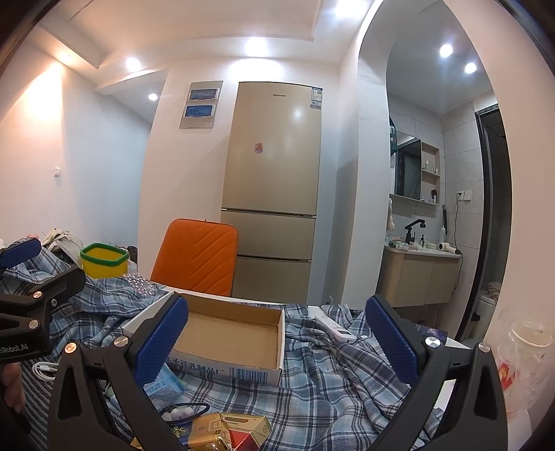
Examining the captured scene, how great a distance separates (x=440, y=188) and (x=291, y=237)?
5.541 feet

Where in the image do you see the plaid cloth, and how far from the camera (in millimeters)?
(322, 391), 227 millimeters

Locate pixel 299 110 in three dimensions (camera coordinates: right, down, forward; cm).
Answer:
(13.1, -72.2, 109.3)

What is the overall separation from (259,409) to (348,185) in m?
1.393

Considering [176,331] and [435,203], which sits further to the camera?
[435,203]

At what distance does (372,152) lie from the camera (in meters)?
1.194

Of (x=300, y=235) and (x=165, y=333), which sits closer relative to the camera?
(x=165, y=333)

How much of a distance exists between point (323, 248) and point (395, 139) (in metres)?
1.028

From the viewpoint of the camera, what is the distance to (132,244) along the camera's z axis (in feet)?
9.718

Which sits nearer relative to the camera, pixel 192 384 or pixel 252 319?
pixel 192 384

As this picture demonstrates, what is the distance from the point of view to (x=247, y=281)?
1176mm

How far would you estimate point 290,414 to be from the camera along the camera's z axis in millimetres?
182

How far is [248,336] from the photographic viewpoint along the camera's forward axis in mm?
359

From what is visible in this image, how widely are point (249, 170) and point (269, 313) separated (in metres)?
0.885

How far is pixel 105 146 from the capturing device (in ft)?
6.768

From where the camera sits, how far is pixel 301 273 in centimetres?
117.9

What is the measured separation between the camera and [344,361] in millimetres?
286

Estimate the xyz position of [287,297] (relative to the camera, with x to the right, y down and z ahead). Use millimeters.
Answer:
(55, 367, 1191)
